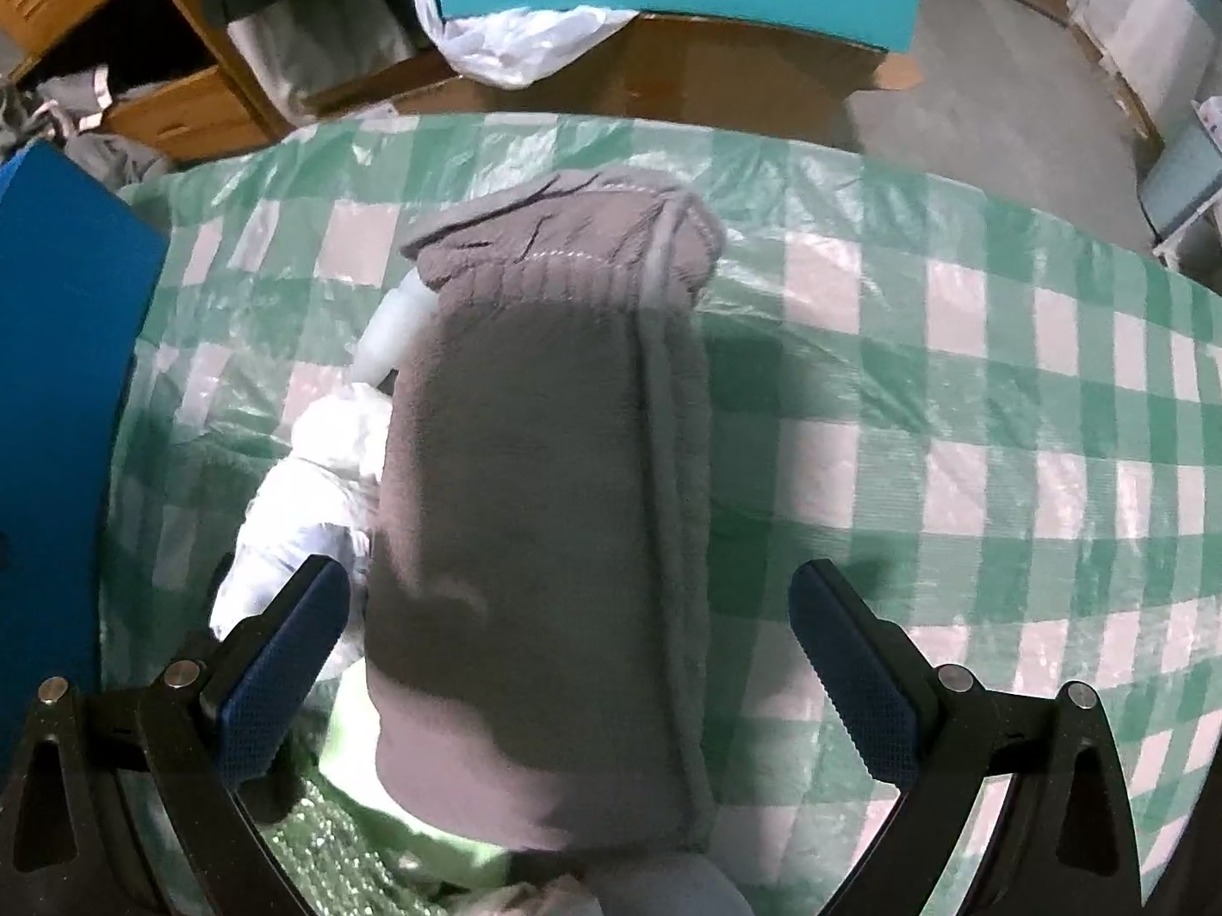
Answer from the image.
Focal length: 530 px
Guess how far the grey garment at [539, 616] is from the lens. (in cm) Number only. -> 12.6
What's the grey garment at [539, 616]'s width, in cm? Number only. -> 8.8
